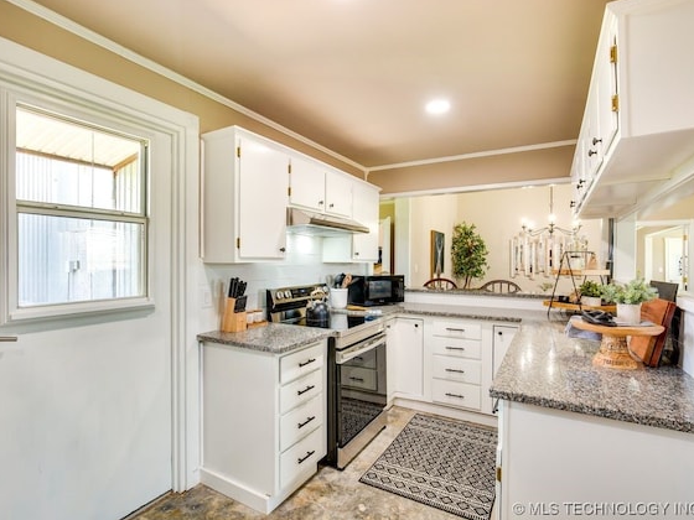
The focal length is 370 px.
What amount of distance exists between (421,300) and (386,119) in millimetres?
1949

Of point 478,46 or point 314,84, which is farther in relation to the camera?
point 314,84

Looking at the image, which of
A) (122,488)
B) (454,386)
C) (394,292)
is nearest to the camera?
(122,488)

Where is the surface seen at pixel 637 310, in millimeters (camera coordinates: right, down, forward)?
(1210, 209, 1537)

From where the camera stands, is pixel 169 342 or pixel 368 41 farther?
pixel 169 342

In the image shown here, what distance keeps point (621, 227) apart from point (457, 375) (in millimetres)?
1759

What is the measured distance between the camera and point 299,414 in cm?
210

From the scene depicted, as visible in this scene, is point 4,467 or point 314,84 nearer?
point 4,467

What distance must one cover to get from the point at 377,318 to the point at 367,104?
61.9 inches

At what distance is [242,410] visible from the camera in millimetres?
2050

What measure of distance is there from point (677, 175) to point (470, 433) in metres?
2.23

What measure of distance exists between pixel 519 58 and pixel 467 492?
2.41 meters

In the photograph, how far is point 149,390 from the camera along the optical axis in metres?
2.00

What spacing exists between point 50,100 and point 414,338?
2936 mm

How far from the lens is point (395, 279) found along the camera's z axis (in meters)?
3.75

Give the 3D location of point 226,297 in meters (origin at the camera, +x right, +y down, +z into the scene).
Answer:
(-0.79, 0.25, 2.39)

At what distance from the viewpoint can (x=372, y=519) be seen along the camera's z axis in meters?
1.91

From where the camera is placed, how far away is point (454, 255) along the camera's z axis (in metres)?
6.52

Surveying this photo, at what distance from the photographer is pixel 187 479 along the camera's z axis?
2133 mm

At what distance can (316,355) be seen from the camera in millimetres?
2238

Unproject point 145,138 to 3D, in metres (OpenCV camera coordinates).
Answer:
(-1.10, -0.67, 1.99)

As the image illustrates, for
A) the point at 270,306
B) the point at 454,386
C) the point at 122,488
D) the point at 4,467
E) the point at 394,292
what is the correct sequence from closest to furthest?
the point at 4,467
the point at 122,488
the point at 270,306
the point at 454,386
the point at 394,292

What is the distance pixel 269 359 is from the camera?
1.94 metres
